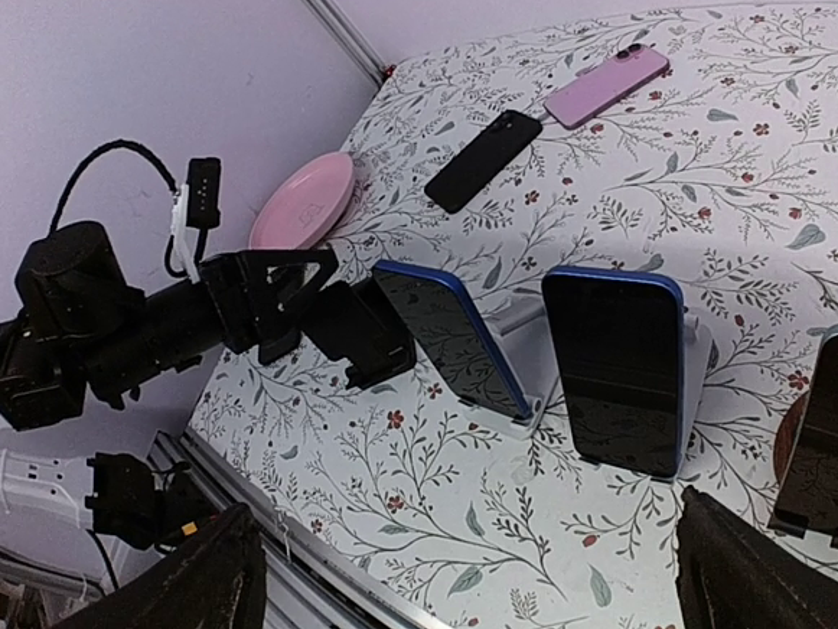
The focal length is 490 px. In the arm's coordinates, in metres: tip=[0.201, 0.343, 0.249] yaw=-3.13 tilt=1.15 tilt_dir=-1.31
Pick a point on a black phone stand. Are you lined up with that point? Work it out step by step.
Black phone stand: pixel (354, 323)
Where the gripper would land if lowered straight down: (659, 558)
Error right in the image ≈ -0.191 m
Error up in the image ≈ 0.196 m
Image right, in the arm's axes = (cos(yaw), sin(yaw)) = (cos(-3.13), sin(-3.13)) = (-1.000, -0.012)
Image up, in the arm's axes = (-sin(yaw), cos(yaw)) = (0.012, -1.000)
Move = error right × image right + error up × image up = -0.191 × (-1.000, -0.012) + 0.196 × (0.012, -1.000) = (0.193, -0.194) m
New position = tip + move = (0.201, 0.343) + (0.193, -0.194) = (0.394, 0.149) m
Distance to move = √(0.193² + (-0.194)²) = 0.274 m
Lined up (within 0.02 m)? 0.274 ≥ 0.02, so no
